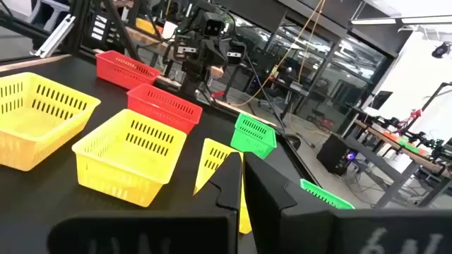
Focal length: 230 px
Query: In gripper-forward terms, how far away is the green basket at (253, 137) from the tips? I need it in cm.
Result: Estimated 41cm.
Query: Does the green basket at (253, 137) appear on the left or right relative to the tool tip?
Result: Confirmed: right.
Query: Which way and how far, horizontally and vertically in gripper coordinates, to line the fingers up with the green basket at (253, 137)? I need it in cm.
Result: It's 6cm to the right and 16cm down in the gripper's frame.
